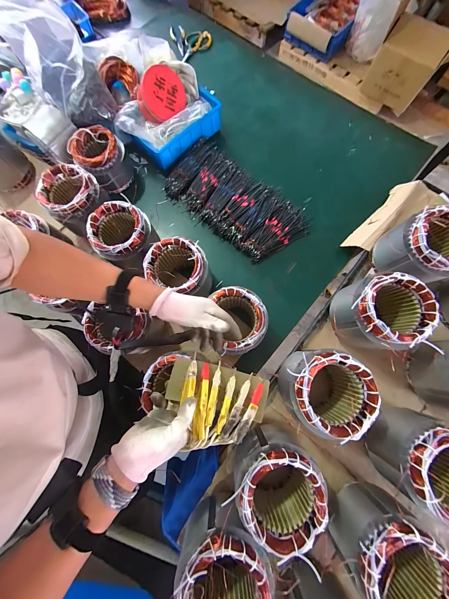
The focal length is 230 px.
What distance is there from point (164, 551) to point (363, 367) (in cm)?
54.7

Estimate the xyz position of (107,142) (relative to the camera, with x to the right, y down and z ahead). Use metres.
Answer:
(-0.348, -0.468, 0.682)

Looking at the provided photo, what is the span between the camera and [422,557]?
0.407 m

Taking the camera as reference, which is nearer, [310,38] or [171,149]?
[171,149]

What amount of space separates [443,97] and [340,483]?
267.5 cm

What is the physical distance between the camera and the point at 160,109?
2.317 ft

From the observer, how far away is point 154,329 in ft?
2.075

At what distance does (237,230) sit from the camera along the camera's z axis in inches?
27.40

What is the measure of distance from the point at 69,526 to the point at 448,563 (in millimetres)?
558

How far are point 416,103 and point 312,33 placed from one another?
0.929 m

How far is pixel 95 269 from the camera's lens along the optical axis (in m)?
0.368

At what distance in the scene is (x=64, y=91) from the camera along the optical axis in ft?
2.106

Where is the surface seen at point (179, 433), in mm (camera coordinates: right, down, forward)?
(-65, 195, 334)

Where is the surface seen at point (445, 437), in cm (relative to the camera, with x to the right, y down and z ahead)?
(36.8, 22.9, 38.1)

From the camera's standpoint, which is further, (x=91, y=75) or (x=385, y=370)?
(x=91, y=75)

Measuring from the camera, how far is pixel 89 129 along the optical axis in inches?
25.94

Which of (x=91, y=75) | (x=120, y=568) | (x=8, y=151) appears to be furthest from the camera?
(x=8, y=151)

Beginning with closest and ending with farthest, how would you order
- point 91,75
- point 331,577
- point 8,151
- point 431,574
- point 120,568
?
point 431,574
point 331,577
point 120,568
point 91,75
point 8,151

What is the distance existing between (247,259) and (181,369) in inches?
15.88

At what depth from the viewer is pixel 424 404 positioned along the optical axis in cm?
54.3

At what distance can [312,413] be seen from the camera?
391mm

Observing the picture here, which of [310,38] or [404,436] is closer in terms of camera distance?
[404,436]

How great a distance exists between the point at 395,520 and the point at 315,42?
266.1cm
